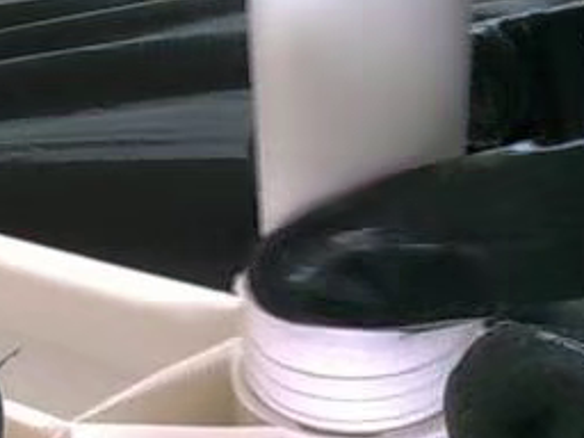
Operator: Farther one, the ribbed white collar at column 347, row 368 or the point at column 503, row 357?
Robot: the ribbed white collar at column 347, row 368
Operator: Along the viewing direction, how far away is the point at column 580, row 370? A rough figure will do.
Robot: approx. 8 centimetres
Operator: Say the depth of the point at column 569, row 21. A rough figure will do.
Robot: approx. 20 centimetres
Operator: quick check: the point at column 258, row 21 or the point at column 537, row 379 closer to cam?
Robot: the point at column 537, row 379
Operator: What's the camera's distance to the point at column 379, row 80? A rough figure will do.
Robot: approx. 17 centimetres
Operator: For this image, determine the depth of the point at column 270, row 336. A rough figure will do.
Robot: approx. 19 centimetres
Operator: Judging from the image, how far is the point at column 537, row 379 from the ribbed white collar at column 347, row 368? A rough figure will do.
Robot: approx. 10 centimetres
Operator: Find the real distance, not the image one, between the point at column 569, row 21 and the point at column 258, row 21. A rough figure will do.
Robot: approx. 7 centimetres
